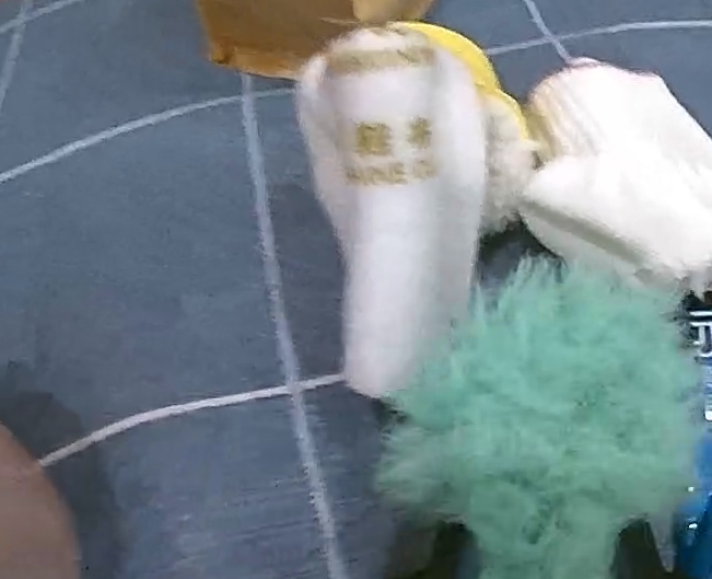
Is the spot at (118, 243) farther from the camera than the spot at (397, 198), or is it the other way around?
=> spot at (118, 243)
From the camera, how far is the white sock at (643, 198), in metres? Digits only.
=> 0.164
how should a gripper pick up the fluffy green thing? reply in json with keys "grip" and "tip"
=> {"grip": "gentle pinch", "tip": "close past the loose fluff until there's a firm hold, and lift slowly so the fibres don't get pulled out"}
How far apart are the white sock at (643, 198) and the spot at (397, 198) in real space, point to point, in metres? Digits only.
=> 0.072
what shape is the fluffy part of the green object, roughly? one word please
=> round
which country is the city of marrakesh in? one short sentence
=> marrakesh is in morocco.
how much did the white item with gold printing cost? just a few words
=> can't tell from a photo
